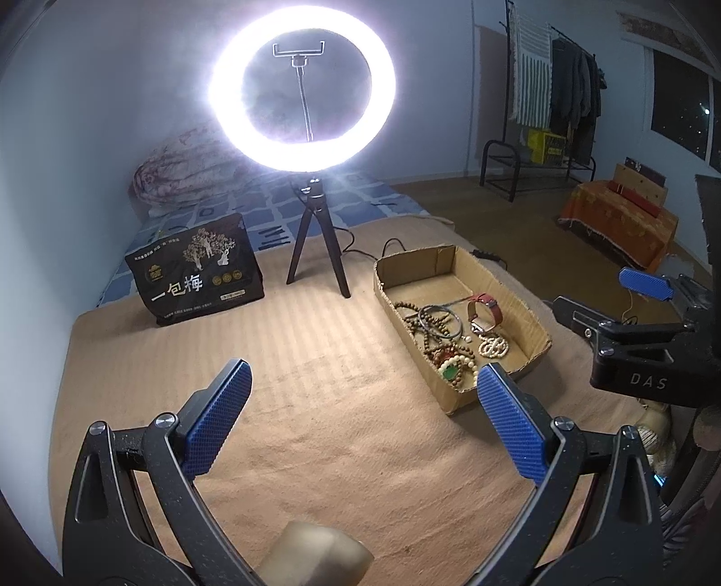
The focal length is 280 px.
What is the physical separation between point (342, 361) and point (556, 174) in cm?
307.1

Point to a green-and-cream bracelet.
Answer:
[455,367]

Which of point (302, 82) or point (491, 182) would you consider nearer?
point (302, 82)

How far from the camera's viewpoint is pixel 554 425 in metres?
0.060

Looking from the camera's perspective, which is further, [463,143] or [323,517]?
[463,143]

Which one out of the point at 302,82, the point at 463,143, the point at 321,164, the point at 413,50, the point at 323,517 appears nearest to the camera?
the point at 323,517

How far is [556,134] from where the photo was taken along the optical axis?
1.593m

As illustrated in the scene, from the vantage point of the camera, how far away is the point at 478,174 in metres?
2.082

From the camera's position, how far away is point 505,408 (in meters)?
0.080

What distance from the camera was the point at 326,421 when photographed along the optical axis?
0.301 meters

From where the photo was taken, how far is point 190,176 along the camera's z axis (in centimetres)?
89.8

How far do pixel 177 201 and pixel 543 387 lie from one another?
4.169 feet

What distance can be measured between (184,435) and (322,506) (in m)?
0.243

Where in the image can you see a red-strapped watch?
[487, 305]

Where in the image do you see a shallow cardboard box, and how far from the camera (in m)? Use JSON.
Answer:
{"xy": [536, 329], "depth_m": 0.328}

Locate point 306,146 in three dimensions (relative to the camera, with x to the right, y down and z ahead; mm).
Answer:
(-80, -201, 364)

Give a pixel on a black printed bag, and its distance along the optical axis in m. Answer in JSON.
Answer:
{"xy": [195, 274], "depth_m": 0.426}

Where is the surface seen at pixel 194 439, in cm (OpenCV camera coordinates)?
(-5.0, 4.7, 6.3)

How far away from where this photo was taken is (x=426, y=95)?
1.550 meters

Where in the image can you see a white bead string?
(493, 348)

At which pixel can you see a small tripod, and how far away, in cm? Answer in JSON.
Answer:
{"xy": [316, 200], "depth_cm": 43.0}

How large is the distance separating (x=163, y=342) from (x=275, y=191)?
0.735 m

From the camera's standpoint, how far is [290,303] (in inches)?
18.54
